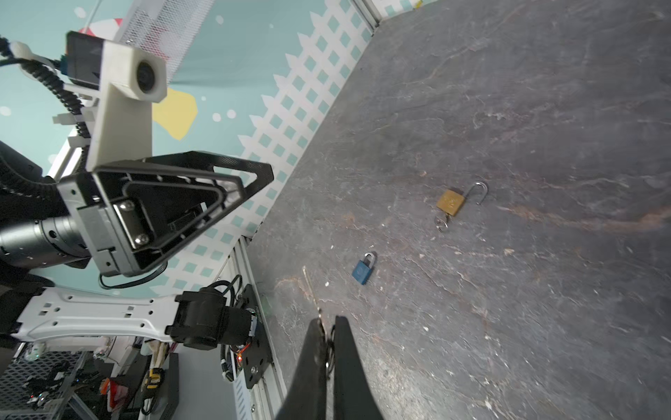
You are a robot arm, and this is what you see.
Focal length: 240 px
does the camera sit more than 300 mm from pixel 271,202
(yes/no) yes
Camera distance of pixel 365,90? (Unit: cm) around 55.4 cm
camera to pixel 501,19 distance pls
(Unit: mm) around 348 mm
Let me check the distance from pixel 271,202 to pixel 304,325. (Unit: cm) around 43.6 cm
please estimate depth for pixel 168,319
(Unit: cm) around 38.5 cm
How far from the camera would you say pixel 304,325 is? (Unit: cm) around 39.0 cm
